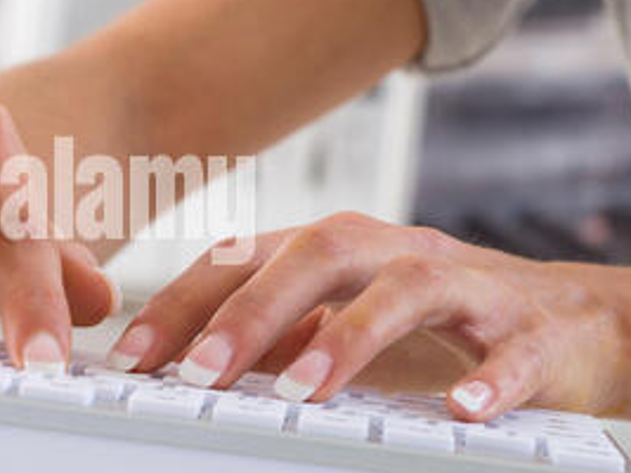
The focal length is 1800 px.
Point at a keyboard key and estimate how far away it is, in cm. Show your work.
Pixel: (251, 412)
Edges: (213, 407), (287, 412)
Apparent size = √((287 − 213)² + (412 − 407)²) = 74 px
Actual size ≈ 1.5 cm
Distance = focal length × actual size ÷ apparent size = 1800 × 1.5 ÷ 74 = 36.5 cm
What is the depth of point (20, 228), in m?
0.471
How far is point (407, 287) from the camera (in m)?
0.438
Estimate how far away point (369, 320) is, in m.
0.425
